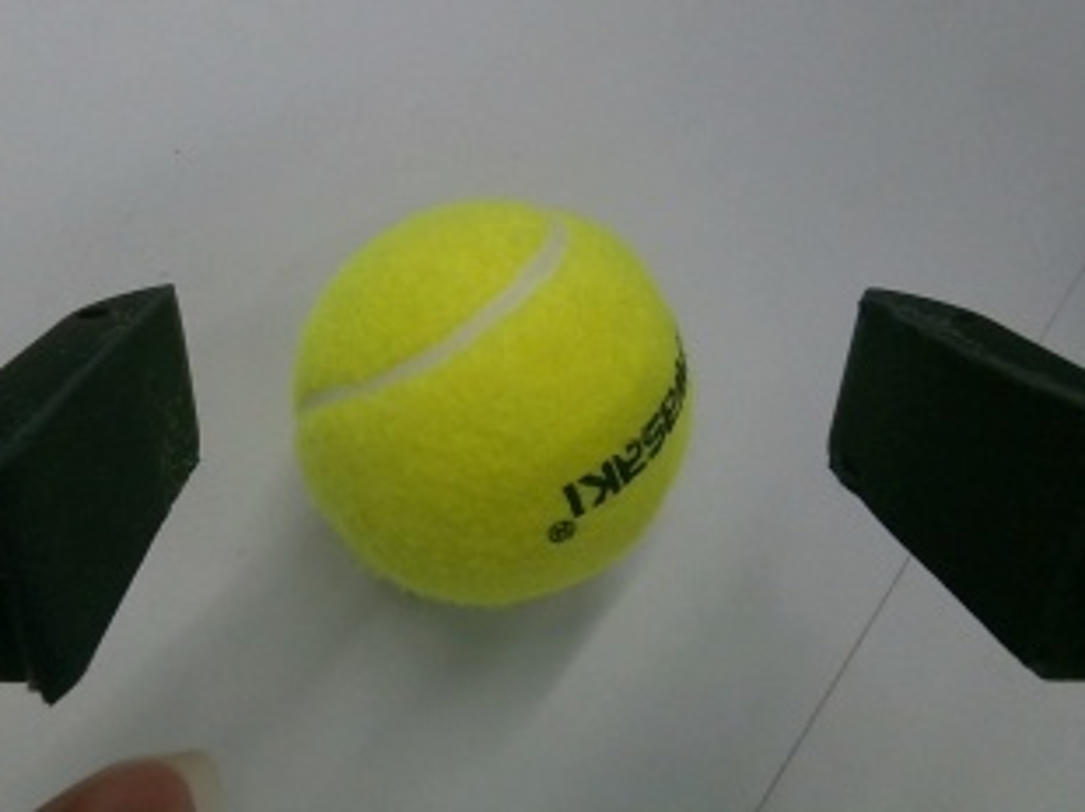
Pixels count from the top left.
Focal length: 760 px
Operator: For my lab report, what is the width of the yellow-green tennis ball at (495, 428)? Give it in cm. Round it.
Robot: For the yellow-green tennis ball at (495, 428), the width is 6 cm.
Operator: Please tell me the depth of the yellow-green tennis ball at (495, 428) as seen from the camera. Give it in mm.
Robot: The distance between the lens and the yellow-green tennis ball at (495, 428) is 101 mm.
